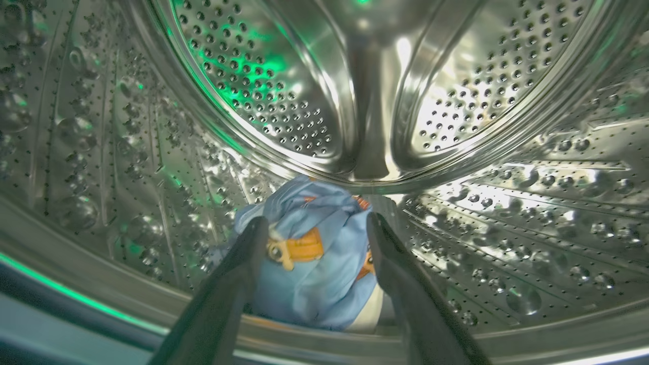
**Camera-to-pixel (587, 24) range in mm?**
213 mm

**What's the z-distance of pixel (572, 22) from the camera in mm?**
215 mm

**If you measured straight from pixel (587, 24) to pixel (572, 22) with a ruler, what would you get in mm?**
14 mm

